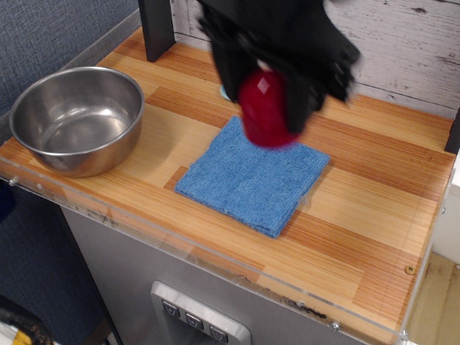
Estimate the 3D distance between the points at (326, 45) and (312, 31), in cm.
1.2
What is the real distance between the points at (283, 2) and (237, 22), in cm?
3.5
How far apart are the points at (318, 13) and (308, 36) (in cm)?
1.8
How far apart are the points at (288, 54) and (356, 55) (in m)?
0.043
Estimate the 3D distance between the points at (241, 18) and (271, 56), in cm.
2.8
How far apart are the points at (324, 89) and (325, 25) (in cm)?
3.3
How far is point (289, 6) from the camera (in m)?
0.241
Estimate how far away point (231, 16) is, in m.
0.265
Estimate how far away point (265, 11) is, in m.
0.241
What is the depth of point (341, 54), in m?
0.242
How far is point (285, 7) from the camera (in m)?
0.238
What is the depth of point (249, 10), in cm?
24.9
